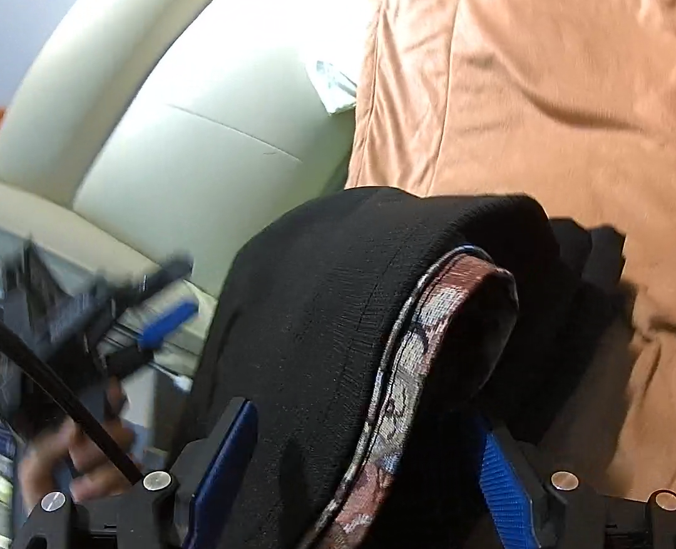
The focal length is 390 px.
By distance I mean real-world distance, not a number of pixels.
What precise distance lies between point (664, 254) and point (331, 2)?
0.627 m

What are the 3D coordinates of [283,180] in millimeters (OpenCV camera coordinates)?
(-79, -137, 568)

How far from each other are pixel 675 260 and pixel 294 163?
503 mm

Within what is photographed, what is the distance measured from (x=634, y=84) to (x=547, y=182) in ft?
0.342

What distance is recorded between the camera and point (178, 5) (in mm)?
529

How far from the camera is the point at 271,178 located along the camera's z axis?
22.16 inches

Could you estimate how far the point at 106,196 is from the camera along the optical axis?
519mm

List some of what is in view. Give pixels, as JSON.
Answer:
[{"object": "pants", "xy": [338, 358]}, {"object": "patterned waistband", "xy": [414, 358]}]

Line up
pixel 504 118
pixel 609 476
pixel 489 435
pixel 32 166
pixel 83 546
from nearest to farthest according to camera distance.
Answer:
pixel 83 546 → pixel 489 435 → pixel 609 476 → pixel 504 118 → pixel 32 166

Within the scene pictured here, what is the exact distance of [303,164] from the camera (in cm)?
57.5

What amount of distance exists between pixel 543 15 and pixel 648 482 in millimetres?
324

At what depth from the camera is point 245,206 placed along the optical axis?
1.834 ft

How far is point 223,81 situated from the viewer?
0.535 meters

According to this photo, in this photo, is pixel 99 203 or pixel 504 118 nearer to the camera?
pixel 504 118

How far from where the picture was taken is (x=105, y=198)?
51.9cm

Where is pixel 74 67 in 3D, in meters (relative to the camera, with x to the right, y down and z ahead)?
(-0.432, -0.355, 0.489)

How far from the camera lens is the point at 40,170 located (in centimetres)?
50.0

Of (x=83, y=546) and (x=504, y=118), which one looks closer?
(x=83, y=546)
